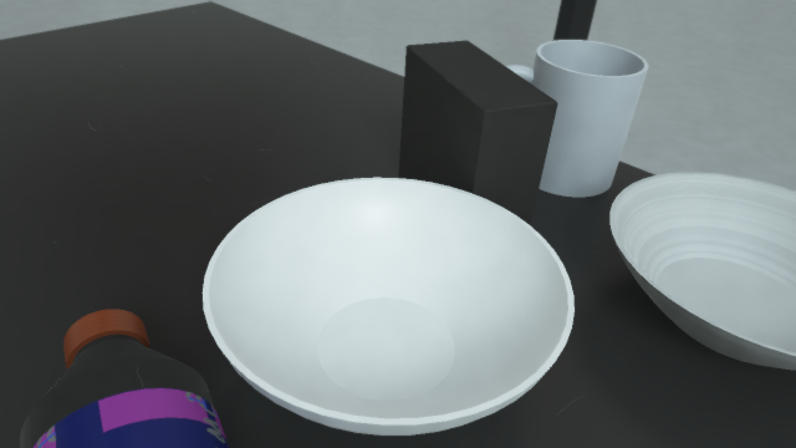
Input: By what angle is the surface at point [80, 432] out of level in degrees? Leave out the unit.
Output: 15
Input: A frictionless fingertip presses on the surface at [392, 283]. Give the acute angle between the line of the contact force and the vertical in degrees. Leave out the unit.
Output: 34
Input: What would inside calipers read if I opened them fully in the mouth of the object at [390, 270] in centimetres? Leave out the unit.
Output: 15
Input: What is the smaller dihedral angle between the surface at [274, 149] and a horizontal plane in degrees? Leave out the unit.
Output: 0
